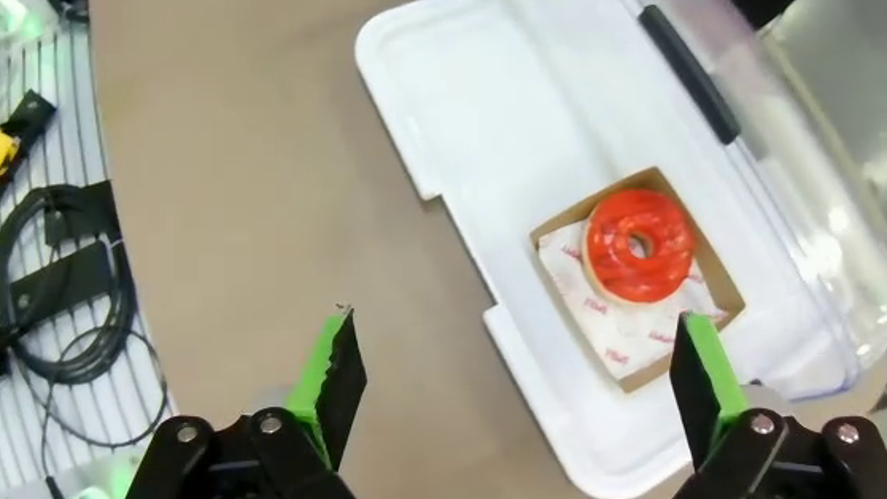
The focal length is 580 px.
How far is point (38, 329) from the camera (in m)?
0.484
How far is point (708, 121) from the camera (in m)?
0.309
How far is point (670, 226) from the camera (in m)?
0.444
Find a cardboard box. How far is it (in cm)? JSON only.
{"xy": [724, 294], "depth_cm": 44.4}
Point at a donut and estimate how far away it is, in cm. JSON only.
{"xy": [639, 242], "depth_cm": 45.9}
